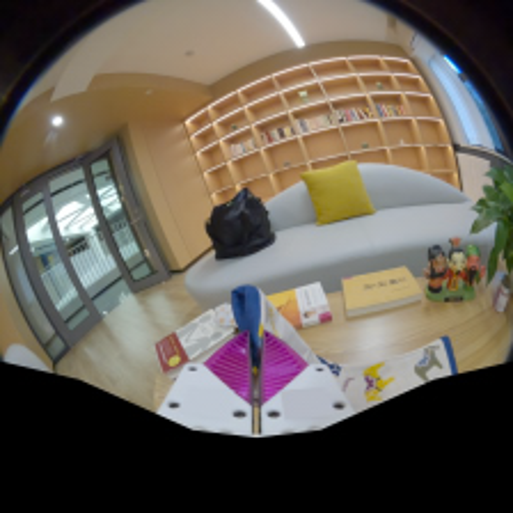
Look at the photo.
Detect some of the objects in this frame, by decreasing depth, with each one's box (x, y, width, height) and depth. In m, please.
glass door: [85, 142, 84, 149], 2.397 m
yellow pillow: [300, 160, 76, 64], 1.149 m
black bag: [206, 188, 69, 71], 1.081 m
light gray sofa: [186, 163, 309, 146], 0.911 m
orange and white book: [268, 282, 64, 48], 0.489 m
red and white book: [156, 309, 78, 69], 0.462 m
yellow book: [341, 266, 83, 50], 0.404 m

